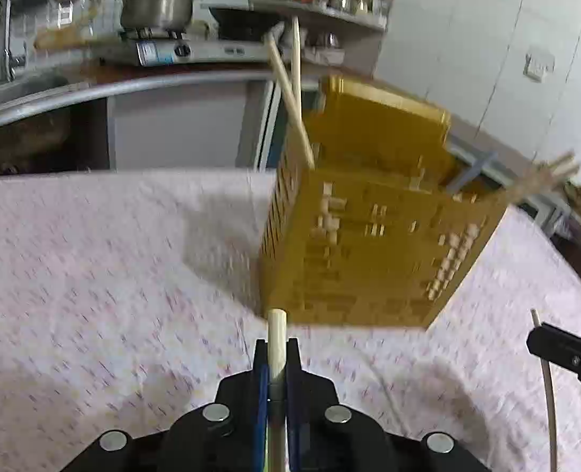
Input: The surface at x=483, y=84 or the pot located at x=159, y=7: which one is farther away from the camera? If something is missing from the image, reply absent.
Output: surface at x=483, y=84
Input: How far from the camera would you say the kitchen counter located at x=63, y=95 is, in cm? If something is missing from the image, reply absent.
Output: 57.3
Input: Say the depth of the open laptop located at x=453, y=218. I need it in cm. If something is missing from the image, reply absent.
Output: absent
Input: which one is more distant the surface at x=218, y=140 or the flowered tablecloth located at x=63, y=276
If something is missing from the image, reply absent.
Output: surface at x=218, y=140
Input: Point to the yellow perforated utensil holder, then give the depth in cm. If something is missing from the image, reply absent.
Output: x=375, y=244, 20.1 cm
Input: I want to know how far the surface at x=363, y=89 is from the camera. I need it in cm.
Output: 21.5
